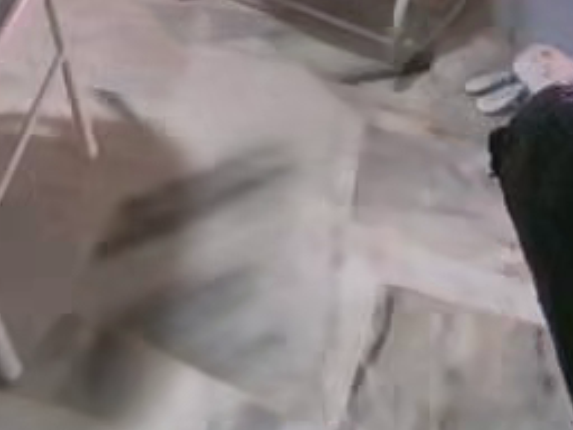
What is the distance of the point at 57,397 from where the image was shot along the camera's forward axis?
3.370ft

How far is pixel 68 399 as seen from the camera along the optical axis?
102.8 cm

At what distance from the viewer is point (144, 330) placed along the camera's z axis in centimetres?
111.7

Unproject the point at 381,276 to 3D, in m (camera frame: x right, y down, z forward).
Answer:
(0.121, 0.078, 1.262)

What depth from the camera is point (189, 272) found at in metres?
1.200

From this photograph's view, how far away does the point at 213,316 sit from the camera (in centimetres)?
115.7

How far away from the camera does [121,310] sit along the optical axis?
1.132 metres

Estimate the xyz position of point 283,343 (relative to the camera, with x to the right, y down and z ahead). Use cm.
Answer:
(-0.8, 15.3, 114.7)

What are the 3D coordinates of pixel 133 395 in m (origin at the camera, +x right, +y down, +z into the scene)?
(-0.176, 0.203, 1.051)

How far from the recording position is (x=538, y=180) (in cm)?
10.2

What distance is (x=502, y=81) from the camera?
5.365 feet

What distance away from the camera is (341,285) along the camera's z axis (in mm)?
1238
